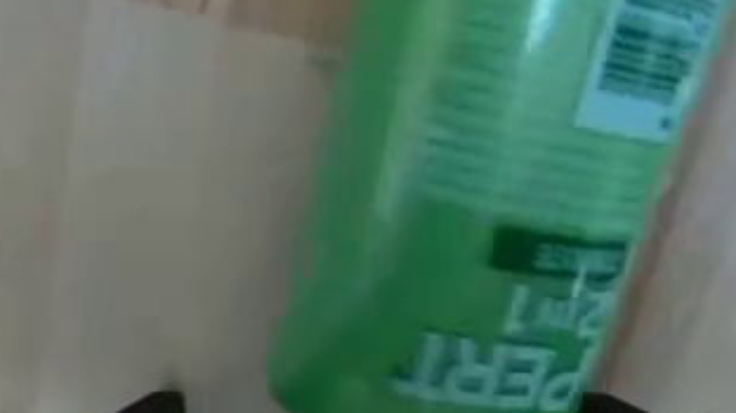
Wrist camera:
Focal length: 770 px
Give the depth of the surface at (227, 272) relative to the camera.
A. 6.5 in B. 3.8 in
Answer: B
Distance of the surface at (562, 57) from the lens?
A. 4.1 in B. 2.8 in
Answer: B
what depth is the surface at (53, 345) at
A. 2.1 in B. 1.2 in C. 3.8 in D. 0.7 in
Answer: C
Depth reading at the surface at (237, 326)?
A. 5.8 in B. 13.1 in C. 3.8 in D. 8.7 in
Answer: C
Depth to the surface at (166, 46), please.
A. 3.5 in B. 5.9 in C. 2.0 in
Answer: A
the depth at the surface at (666, 123)?
A. 3.0 in B. 1.6 in
Answer: A
Tell me if the surface at (293, 145) is beyond 1.8 in from the camera.
A. No B. Yes
Answer: B
